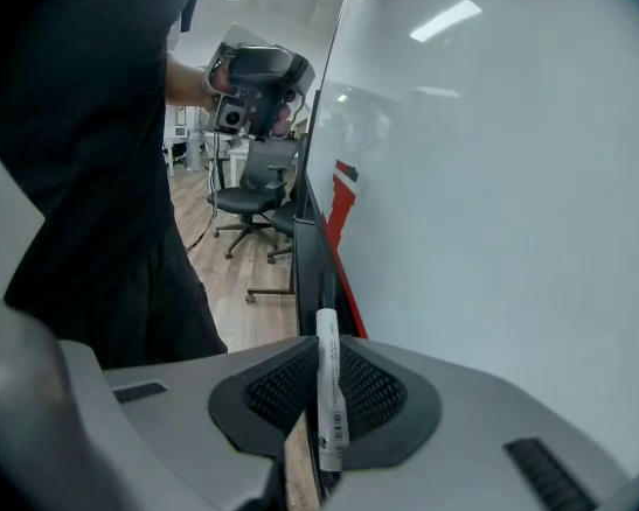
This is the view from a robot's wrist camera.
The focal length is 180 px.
Tell me the distance from the camera to the white whiteboard marker. Tell me briefly. If it isn't there, say 'None'.

Roughly 9.3 cm.

which of the spot at column 363, row 141 and the red strip at column 342, row 207 does the camera see from farther away
Answer in a sentence. If it isn't there, say 'None'.

That would be the red strip at column 342, row 207.

please estimate depth for the spot at column 382, row 159
Tell me briefly.

Roughly 13.3 cm.

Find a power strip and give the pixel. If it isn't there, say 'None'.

None

please estimate depth for the spot at column 236, row 169
Tell me briefly.

Maybe 179.2 cm.

